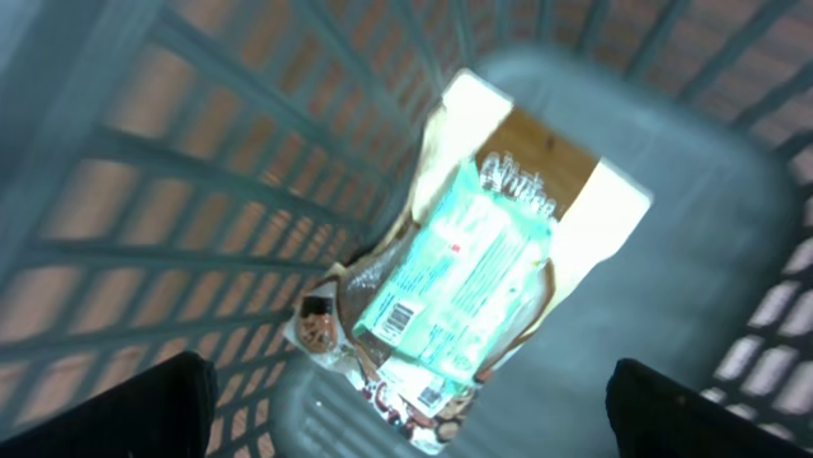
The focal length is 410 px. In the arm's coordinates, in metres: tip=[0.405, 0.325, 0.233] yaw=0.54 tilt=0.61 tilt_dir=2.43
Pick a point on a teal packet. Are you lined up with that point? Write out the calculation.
Teal packet: at (438, 313)
Spot straight below the gripper: (461, 317)
Gap right in the picture: about -0.014 m
Gap up in the picture: about 0.002 m
Picture right, in the arm's axes = (cos(yaw), sin(yaw)) = (cos(0.54), sin(0.54)) = (0.858, 0.514)
Picture up, in the arm's axes = (-sin(yaw), cos(yaw)) = (-0.514, 0.858)
Move = gap right * picture right + gap up * picture up = -0.014 * (0.858, 0.514) + 0.002 * (-0.514, 0.858) = (-0.013, -0.005) m
Target = tip + move = (0.405, 0.325) + (-0.013, -0.005) = (0.392, 0.320) m
Distance to move = sqrt((-0.013)^2 + (-0.005)^2) = 0.014 m
Lined up (within 0.02 m)? 0.014 < 0.02, so yes
